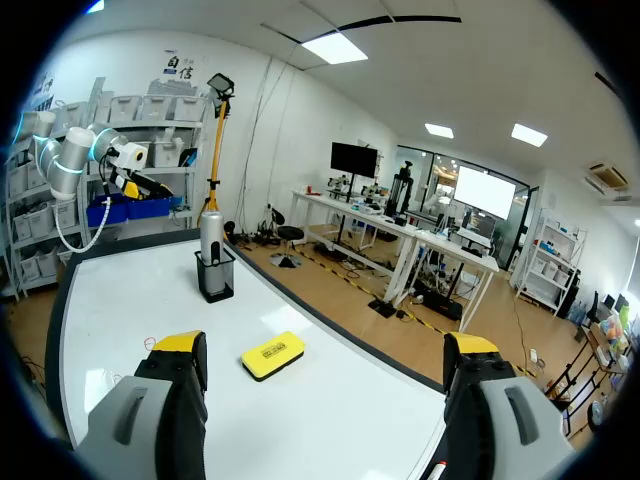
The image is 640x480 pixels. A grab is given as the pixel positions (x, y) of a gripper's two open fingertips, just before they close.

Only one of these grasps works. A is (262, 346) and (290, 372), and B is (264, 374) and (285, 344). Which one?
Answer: A

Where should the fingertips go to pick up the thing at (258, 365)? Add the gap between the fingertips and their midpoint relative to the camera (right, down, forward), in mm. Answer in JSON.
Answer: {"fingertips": [[273, 336], [304, 366]], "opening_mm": 87, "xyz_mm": [-66, 188, 336]}

